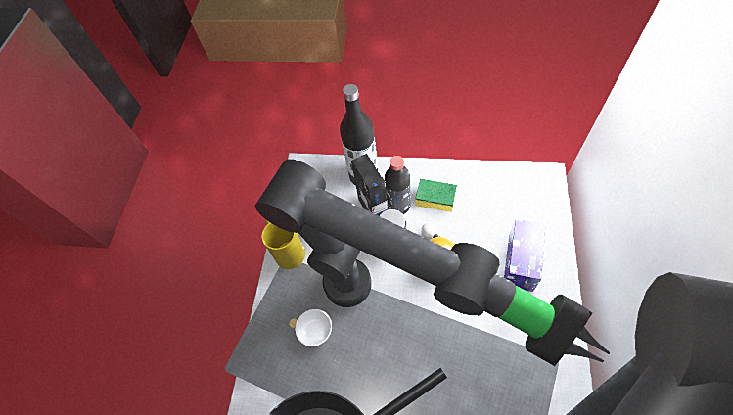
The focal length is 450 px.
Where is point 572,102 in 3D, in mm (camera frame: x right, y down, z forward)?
(932, -475, 2042)

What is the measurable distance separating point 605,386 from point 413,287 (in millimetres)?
546

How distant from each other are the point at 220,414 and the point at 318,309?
0.802 m

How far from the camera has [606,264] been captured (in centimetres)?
90.6

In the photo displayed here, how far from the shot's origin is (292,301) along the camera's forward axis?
39.68 inches

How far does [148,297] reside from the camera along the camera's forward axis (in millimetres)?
1734

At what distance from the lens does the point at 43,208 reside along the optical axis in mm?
1587

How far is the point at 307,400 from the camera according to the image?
0.875 metres

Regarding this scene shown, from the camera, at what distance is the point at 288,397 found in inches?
35.65

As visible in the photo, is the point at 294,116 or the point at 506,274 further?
the point at 294,116

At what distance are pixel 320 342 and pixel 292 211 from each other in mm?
374

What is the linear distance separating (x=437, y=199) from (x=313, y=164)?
0.347 metres

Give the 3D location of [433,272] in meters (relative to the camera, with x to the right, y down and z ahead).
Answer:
(0.103, 0.101, 0.699)

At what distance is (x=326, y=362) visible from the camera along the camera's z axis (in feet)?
3.065

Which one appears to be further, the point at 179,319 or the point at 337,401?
the point at 179,319

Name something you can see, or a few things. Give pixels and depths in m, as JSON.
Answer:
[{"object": "mug", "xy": [287, 253], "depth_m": 0.982}, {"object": "bottle", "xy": [356, 130], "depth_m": 0.976}, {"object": "box", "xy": [369, 185], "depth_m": 0.951}]

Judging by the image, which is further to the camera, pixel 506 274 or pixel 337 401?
pixel 506 274

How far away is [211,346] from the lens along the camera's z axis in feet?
5.296
